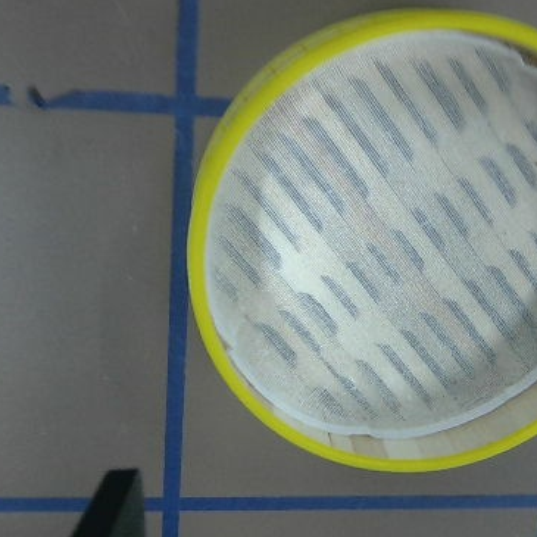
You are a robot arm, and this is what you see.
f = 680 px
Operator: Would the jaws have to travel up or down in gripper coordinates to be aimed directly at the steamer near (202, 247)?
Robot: It's up.
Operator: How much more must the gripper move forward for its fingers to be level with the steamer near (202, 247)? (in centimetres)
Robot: Still 14.2 cm.
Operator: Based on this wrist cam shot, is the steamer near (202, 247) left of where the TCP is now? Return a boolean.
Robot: true
